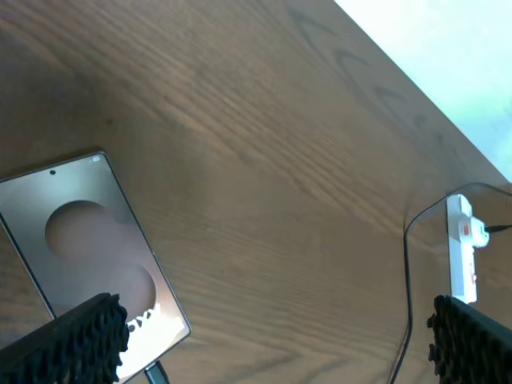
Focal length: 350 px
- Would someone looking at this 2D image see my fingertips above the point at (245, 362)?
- Yes.
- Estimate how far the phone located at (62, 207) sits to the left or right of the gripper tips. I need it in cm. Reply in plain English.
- To line the gripper up with the phone located at (62, 207), it needs to move 15.7 cm to the left.
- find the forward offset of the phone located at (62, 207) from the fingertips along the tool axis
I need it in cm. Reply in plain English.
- Projected onto the approach axis, the distance from the fingertips to the phone located at (62, 207) comes to 14.1 cm.
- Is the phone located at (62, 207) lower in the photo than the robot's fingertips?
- No.
